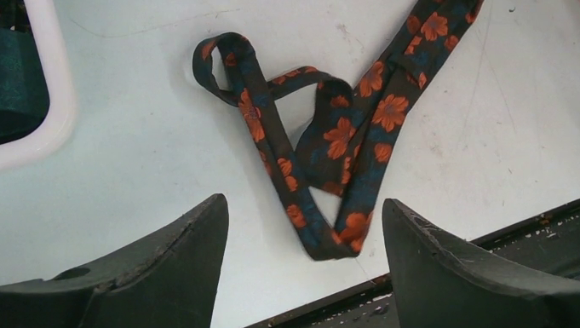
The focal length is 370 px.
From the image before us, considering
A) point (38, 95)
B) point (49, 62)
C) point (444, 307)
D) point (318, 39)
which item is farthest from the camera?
point (318, 39)

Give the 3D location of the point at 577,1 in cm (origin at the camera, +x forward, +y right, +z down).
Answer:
(47.9, 39.6, -22.4)

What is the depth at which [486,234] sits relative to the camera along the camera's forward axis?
15.41 inches

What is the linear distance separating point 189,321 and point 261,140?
0.799 ft

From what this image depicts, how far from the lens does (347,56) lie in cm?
40.4

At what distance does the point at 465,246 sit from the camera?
0.092m

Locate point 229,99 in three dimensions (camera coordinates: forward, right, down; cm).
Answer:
(35.3, -5.7, -6.2)

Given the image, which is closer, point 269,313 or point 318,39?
point 269,313

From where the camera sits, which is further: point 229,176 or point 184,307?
point 229,176

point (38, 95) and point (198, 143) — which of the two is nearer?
point (38, 95)

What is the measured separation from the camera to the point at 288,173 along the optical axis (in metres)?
0.339

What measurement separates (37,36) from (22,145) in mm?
73

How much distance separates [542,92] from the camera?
440mm

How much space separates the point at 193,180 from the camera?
352 millimetres

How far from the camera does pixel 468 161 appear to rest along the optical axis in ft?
1.325

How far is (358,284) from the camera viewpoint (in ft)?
1.174

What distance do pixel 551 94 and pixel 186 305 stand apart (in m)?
0.509

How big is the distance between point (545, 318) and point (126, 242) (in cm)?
34.0

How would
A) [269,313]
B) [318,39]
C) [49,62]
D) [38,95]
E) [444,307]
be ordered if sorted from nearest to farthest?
[444,307]
[49,62]
[38,95]
[269,313]
[318,39]

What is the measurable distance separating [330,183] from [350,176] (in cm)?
2.6

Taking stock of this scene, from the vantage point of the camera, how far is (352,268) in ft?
1.179

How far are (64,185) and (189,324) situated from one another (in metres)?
0.287

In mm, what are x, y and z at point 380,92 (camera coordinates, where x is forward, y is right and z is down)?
(393, 98, -78)
